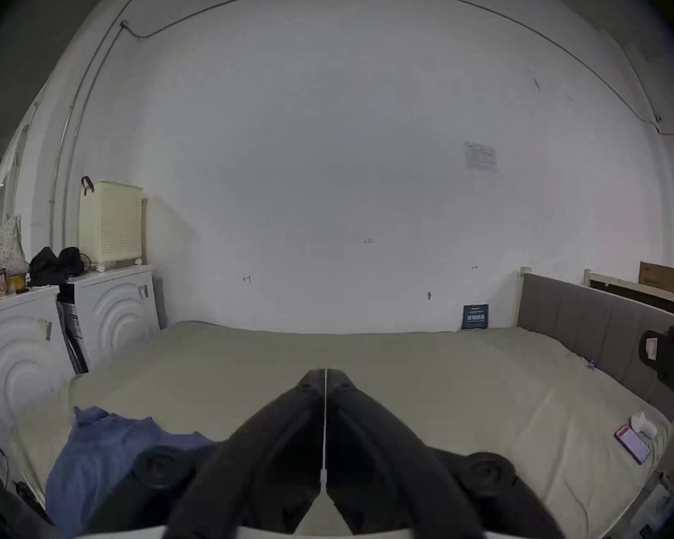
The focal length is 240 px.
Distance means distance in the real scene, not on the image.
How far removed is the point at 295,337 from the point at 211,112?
142.0cm

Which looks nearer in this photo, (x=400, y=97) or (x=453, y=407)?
(x=453, y=407)

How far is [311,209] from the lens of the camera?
1.155 metres

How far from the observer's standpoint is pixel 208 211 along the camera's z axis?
1173 millimetres

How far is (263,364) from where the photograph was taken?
80.1 cm

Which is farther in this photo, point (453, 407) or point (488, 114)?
point (488, 114)

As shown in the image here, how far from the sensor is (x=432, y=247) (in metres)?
1.156

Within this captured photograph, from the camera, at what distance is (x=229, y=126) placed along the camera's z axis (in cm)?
111.3

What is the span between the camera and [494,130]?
1051 millimetres

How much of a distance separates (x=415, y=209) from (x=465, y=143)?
1.727 feet

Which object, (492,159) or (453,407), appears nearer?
(453,407)

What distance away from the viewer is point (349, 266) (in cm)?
118.0

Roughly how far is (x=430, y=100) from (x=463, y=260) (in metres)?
0.931

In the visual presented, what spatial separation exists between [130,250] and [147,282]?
0.242m

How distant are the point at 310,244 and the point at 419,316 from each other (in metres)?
0.689

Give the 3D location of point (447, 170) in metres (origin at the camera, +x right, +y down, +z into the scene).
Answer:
(0.594, -0.532, 1.105)

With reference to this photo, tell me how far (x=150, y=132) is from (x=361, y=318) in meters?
1.896

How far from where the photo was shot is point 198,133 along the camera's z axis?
1121mm

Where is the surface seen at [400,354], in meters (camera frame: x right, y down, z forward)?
(0.260, 0.347, 0.900)

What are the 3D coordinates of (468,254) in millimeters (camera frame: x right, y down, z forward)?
(712, -84, 1153)

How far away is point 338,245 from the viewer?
1171mm
